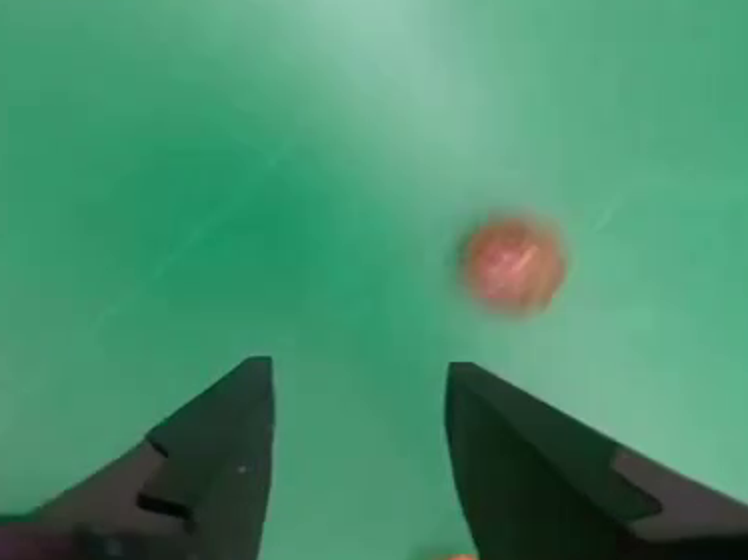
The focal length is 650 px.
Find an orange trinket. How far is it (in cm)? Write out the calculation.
Pixel: (513, 259)
Edges: (461, 266), (565, 266)
Apparent size = 565 − 461 = 104 px
Actual size ≈ 2.8 cm
Depth = focal length × actual size / apparent size = 650 × 2.8 / 104 = 17.5 cm
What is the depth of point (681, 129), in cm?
16.4
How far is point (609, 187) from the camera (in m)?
0.166
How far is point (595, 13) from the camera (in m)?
0.157
